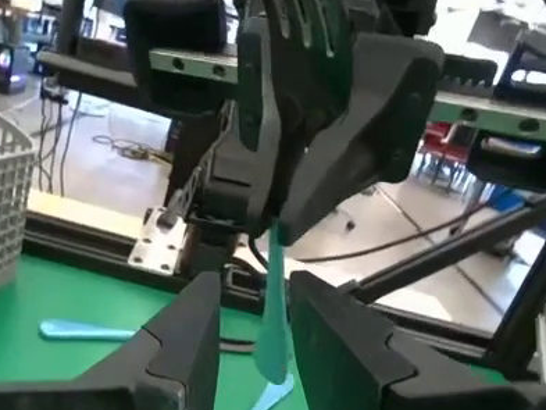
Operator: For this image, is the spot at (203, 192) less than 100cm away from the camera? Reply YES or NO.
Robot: YES.
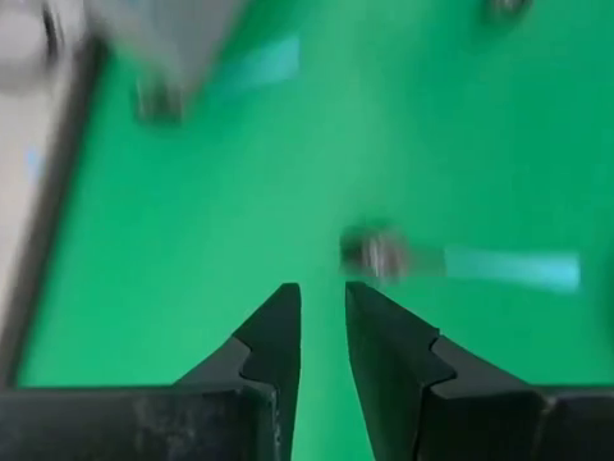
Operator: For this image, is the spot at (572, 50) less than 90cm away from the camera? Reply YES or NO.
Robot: YES.
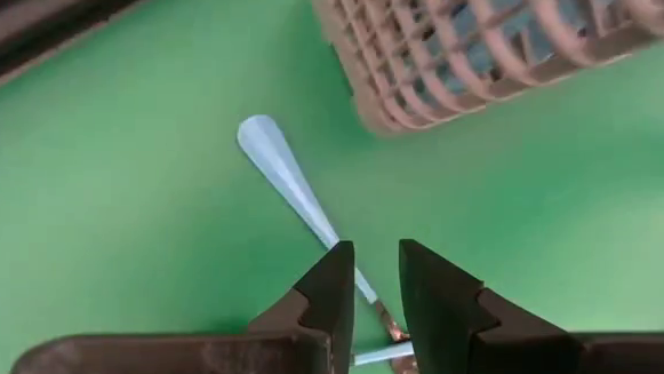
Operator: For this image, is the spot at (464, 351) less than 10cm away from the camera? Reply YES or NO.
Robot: YES.
